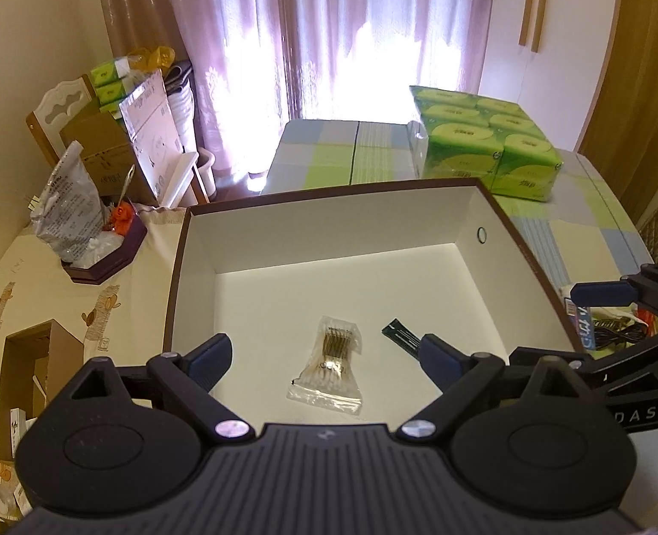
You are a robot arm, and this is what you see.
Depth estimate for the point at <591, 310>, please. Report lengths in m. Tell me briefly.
Roughly 0.340 m.
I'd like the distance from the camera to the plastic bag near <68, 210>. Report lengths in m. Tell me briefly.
Approximately 0.705 m.
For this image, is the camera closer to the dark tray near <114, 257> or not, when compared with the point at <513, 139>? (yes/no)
No.
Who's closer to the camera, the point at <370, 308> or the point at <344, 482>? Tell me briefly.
Should be the point at <344, 482>.
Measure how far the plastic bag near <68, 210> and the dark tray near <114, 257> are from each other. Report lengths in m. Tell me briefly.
Around 0.234 m, point to point.
